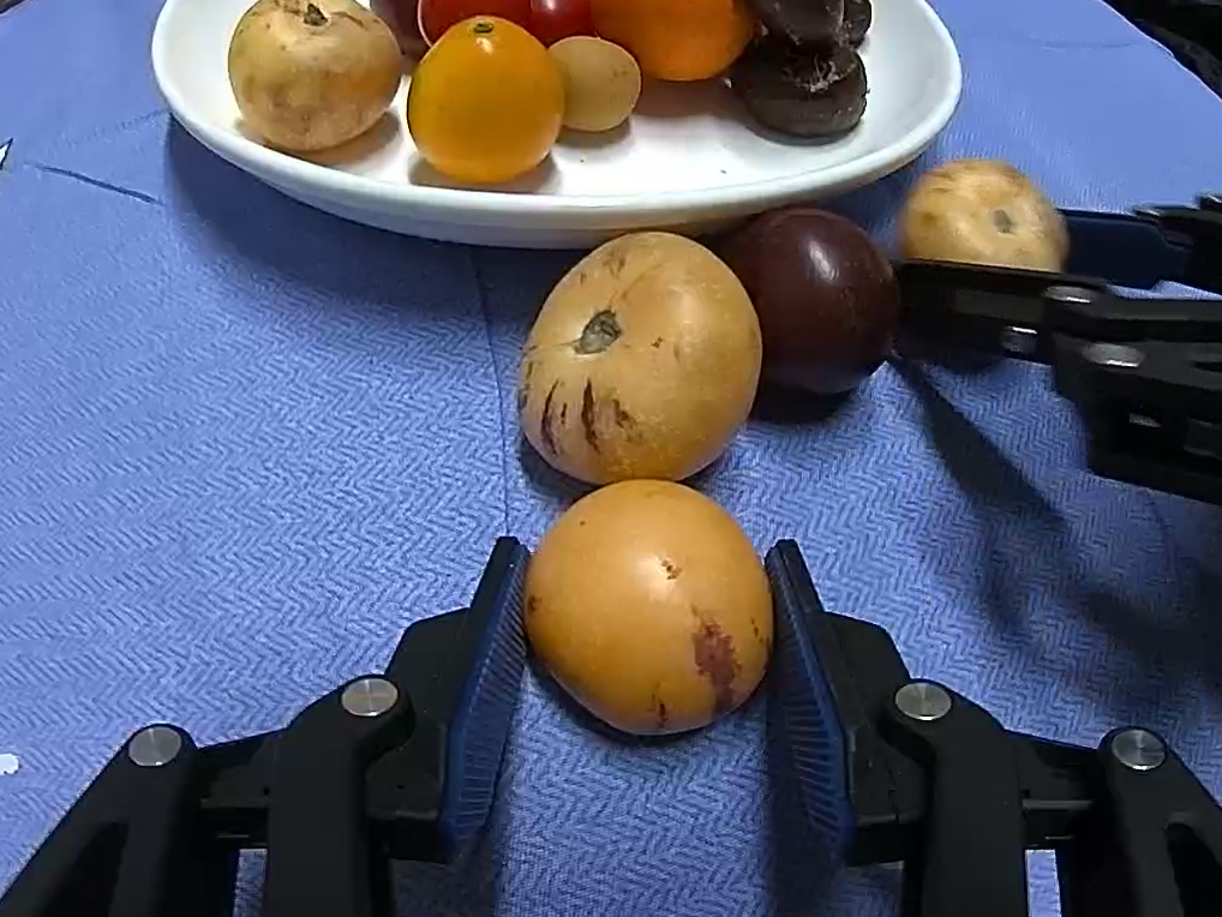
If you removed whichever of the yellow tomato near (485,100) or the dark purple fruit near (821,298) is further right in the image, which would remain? the yellow tomato
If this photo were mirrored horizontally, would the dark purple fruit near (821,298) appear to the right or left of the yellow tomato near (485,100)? left
